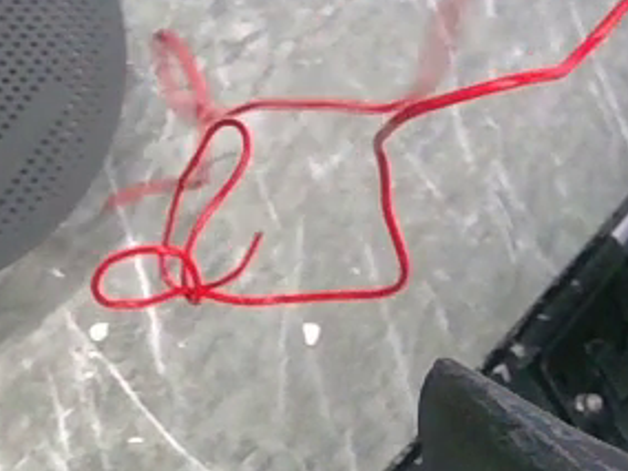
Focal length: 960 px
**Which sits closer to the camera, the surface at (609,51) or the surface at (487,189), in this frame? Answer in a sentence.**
The surface at (487,189) is closest.

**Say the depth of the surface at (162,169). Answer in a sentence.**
It's about 42.2 cm away.

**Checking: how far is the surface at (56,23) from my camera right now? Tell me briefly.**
33.1 cm.

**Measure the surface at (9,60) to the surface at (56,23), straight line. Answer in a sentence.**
I'd say 2.4 cm.

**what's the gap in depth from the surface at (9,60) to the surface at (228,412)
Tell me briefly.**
Close to 9.4 cm.

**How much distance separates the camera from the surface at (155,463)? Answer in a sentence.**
The camera is 38.5 cm from the surface at (155,463).

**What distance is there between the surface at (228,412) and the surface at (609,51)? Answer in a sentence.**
That's roughly 37.7 cm.

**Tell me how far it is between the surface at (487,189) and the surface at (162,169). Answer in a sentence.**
They're about 20.2 cm apart.

